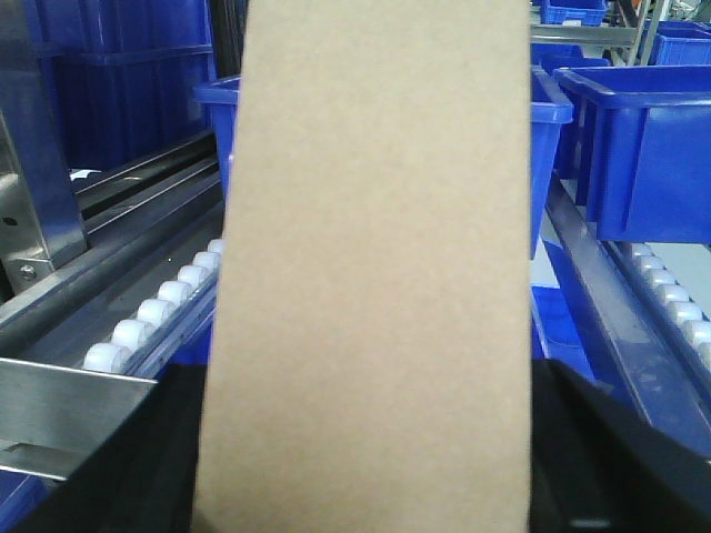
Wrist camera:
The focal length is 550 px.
Between the surface at (533,439) and the surface at (199,49), the one that comes first in depth is the surface at (533,439).
The range from the camera to the surface at (322,112) is 0.09 meters.
The distance between the camera and the surface at (336,318) comes out to 0.08 meters.
